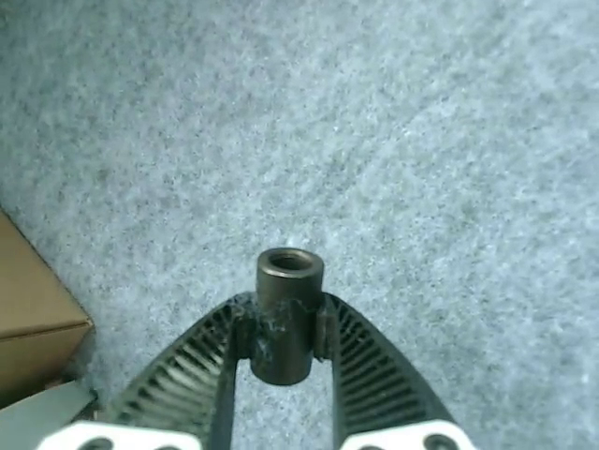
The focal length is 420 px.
| camera distance difference the surface at [113, 367] vs the surface at [367, 376] | 106 millimetres |
| the surface at [350, 121] z-depth | 164 millimetres |
| the surface at [405, 113] compared to the surface at [99, 404], nearer | the surface at [405, 113] |
| sensor-to-surface at [555, 326] distance | 136 millimetres |
| the surface at [234, 124] depth (from camera) | 182 millimetres |
| distance between the surface at [367, 376] and the surface at [555, 326] | 80 millimetres |
| the surface at [99, 404] to the surface at [350, 121] straight line | 172 millimetres |
